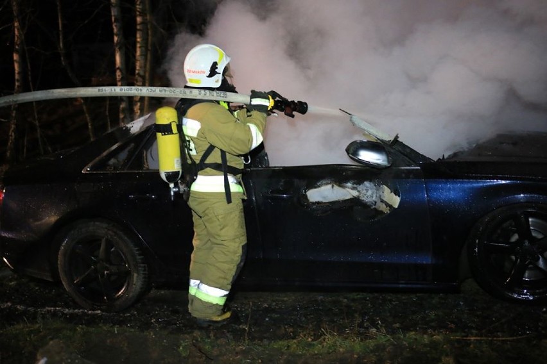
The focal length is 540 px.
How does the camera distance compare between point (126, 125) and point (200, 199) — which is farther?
point (126, 125)

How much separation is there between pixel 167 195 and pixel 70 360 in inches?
49.4

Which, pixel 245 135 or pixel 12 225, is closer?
pixel 245 135

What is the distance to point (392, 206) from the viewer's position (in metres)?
3.50

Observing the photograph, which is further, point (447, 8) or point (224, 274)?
point (447, 8)

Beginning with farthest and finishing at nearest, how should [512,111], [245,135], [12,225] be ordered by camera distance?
[512,111], [12,225], [245,135]

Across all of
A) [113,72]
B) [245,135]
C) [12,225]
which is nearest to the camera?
[245,135]

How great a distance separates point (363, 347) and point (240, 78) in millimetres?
2855

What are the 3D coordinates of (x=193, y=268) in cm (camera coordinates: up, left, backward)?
(-60, 55, -369)

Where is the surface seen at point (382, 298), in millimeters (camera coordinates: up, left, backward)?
(-865, -808, -3984)

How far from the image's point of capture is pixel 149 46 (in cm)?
840

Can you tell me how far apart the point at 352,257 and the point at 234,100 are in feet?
4.22

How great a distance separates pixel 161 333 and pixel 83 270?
2.82ft

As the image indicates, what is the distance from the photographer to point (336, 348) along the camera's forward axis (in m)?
3.22

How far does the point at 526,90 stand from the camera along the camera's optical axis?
5.09 m

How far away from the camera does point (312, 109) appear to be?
12.1 feet

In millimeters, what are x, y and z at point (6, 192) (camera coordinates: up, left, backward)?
(-80, 2014, -4051)

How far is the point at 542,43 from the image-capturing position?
5164mm

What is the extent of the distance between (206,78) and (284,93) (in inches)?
60.2

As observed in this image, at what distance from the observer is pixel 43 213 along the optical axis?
13.1 feet

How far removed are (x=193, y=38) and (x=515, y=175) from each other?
416 centimetres

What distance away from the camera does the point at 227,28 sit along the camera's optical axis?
543 cm

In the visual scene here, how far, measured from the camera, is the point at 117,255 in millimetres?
3980
